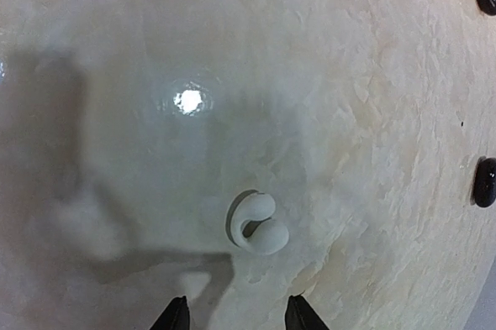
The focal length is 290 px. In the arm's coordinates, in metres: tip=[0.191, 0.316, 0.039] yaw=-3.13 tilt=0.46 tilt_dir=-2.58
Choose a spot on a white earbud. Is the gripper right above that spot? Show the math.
White earbud: pixel (269, 238)
Going straight down, the gripper lands at: (209, 269)
Offset right in the image ≈ 0.024 m
Offset up in the image ≈ 0.015 m
Image right, in the arm's axes = (cos(yaw), sin(yaw)) = (cos(-3.13), sin(-3.13)) = (-1.000, -0.012)
Image up, in the arm's axes = (-sin(yaw), cos(yaw)) = (0.012, -1.000)
Move = offset right × image right + offset up × image up = 0.024 × (-1.000, -0.012) + 0.015 × (0.012, -1.000) = (-0.024, -0.015) m
New position = tip + move = (0.191, 0.316) + (-0.024, -0.015) = (0.167, 0.301) m
Length of the move = √((-0.024)² + (-0.015)²) = 0.028 m
Lined up (within 0.02 m)? 0.028 ≥ 0.02, so no
